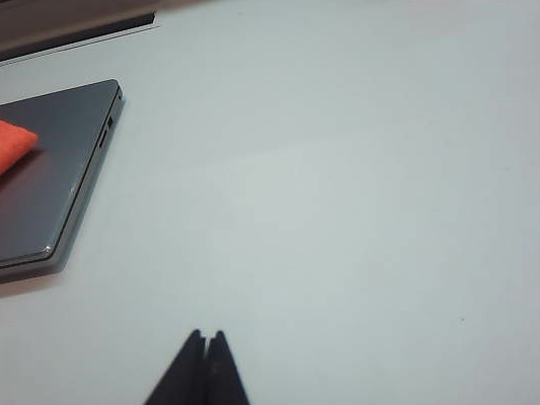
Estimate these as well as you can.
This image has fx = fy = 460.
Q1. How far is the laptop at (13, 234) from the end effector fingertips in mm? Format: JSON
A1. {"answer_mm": 251}

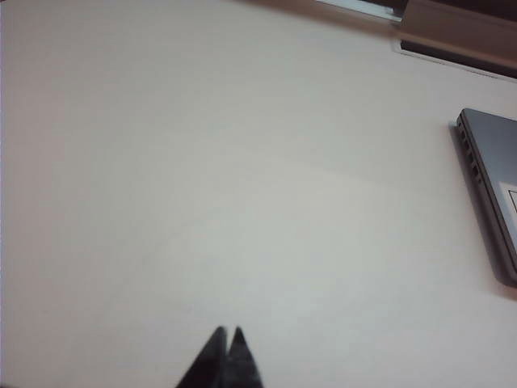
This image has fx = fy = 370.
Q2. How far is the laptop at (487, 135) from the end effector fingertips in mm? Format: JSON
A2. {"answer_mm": 375}

